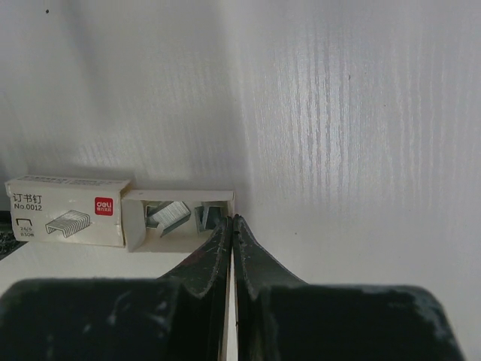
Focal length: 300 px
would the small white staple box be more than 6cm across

No.

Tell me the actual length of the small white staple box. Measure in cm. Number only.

5.2

